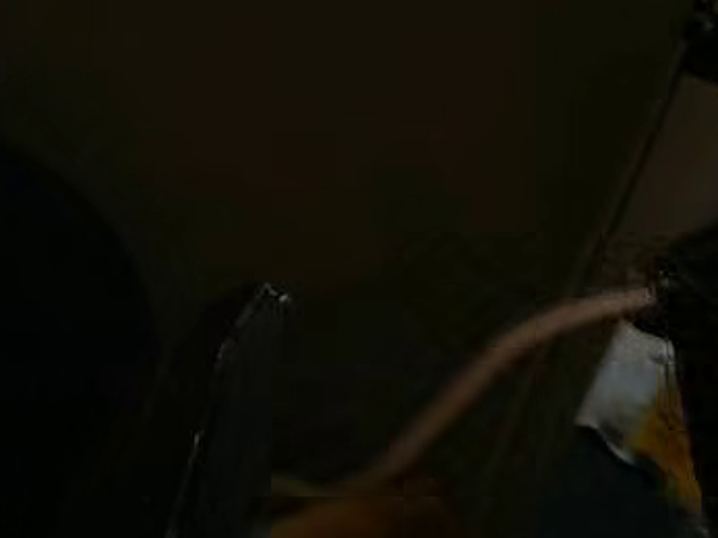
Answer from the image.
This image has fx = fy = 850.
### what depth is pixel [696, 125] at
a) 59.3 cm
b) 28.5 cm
a

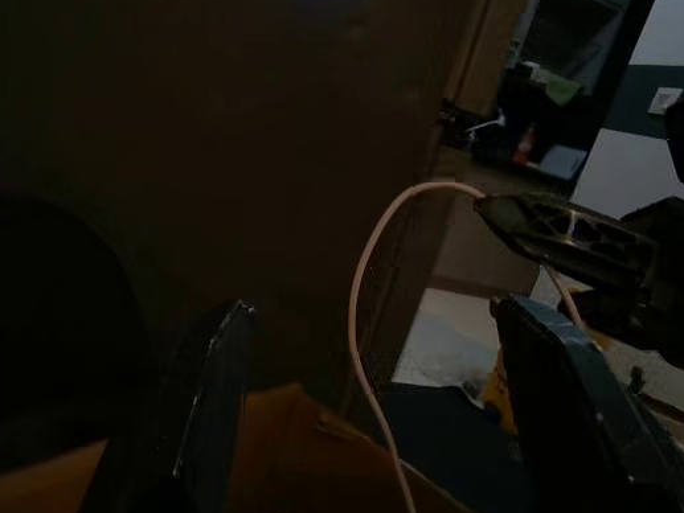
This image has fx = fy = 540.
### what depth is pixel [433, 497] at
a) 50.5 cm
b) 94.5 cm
a

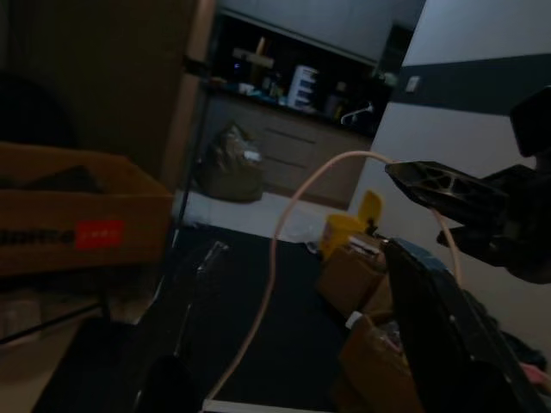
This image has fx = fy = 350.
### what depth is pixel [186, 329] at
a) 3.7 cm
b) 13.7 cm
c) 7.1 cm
c

